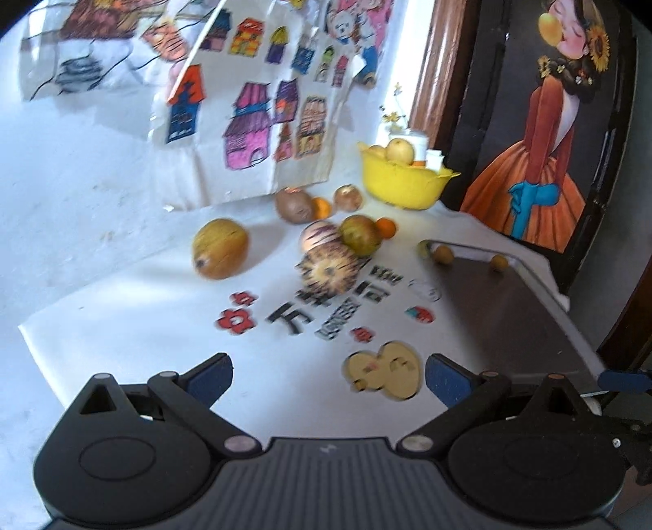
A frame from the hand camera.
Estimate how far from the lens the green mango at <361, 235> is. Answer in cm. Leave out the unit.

33.6

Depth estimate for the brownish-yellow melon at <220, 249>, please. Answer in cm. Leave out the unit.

24.4

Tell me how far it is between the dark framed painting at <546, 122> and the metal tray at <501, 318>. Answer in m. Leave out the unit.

0.895

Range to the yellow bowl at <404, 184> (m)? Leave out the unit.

0.529

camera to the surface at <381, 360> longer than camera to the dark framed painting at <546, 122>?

nope

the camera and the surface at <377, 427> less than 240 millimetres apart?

yep

